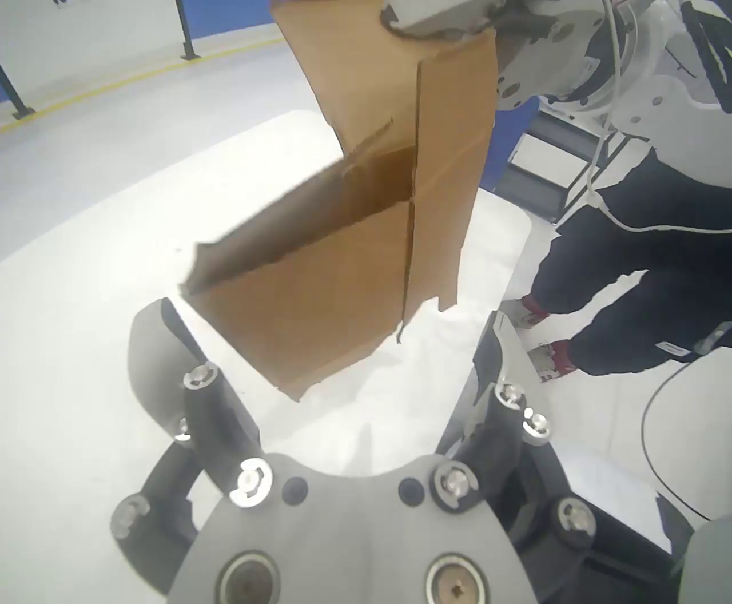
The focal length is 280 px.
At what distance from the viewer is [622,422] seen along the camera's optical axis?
100.2cm

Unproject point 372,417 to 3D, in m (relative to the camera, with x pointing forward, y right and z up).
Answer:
(0.289, 0.018, -0.122)

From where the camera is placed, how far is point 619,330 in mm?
637

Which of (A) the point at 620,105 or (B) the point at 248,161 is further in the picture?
(B) the point at 248,161

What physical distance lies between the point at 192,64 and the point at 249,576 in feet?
11.42

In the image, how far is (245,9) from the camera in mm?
2450

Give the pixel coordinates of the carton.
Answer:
(354, 258)

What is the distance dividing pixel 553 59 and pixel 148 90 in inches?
117.25

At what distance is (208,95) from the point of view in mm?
2046

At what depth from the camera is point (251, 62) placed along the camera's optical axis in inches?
97.03

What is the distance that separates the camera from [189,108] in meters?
1.92

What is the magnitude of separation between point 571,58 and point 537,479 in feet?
0.69

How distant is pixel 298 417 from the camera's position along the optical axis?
0.28 meters

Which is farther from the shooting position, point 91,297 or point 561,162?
point 561,162

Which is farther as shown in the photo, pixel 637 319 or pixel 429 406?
pixel 637 319

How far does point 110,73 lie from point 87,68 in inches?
6.91

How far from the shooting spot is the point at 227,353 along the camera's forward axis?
12.19 inches

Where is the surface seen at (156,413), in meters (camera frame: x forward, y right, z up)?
(0.075, -0.056, -0.031)
